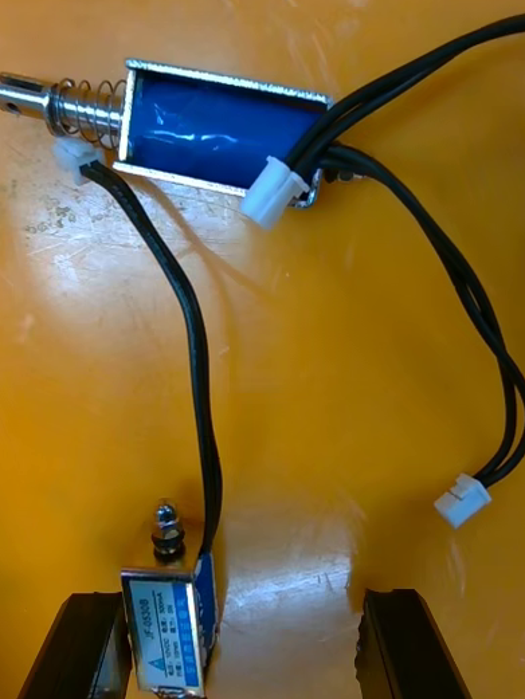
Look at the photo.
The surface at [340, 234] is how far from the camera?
~8.9 centimeters
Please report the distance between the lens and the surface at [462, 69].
~8.1 centimeters
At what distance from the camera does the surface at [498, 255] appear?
~8.8 centimeters
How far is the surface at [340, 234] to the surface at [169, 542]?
~6.3 centimeters
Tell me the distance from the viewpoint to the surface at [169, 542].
~9.7 centimeters
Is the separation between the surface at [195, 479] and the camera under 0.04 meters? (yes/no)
no
